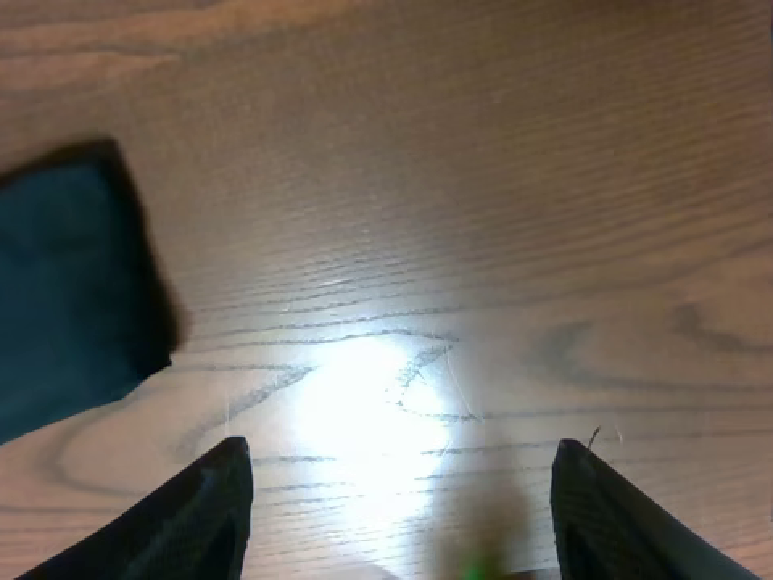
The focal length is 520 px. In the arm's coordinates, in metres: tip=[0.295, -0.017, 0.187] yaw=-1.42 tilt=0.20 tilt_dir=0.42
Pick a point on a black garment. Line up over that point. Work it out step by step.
Black garment: at (33, 329)
Going straight down, the gripper lands at: (424, 267)
Offset right in the image ≈ -0.205 m
Offset up in the image ≈ -0.031 m
Image right, in the arm's axes = (cos(yaw), sin(yaw)) = (cos(-1.42), sin(-1.42)) = (0.150, -0.989)
Image up, in the arm's axes = (-sin(yaw), cos(yaw)) = (0.989, 0.150)
Move = offset right * image right + offset up * image up = -0.205 * (0.150, -0.989) + (-0.031) * (0.989, 0.150) = (-0.061, 0.198) m
Goal = tip + move = (0.295, -0.017) + (-0.061, 0.198) = (0.234, 0.181) m
Distance to move = sqrt((-0.061)^2 + 0.198^2) = 0.207 m
Lined up before moving (within 0.02 m)? 0.207 >= 0.02, so no
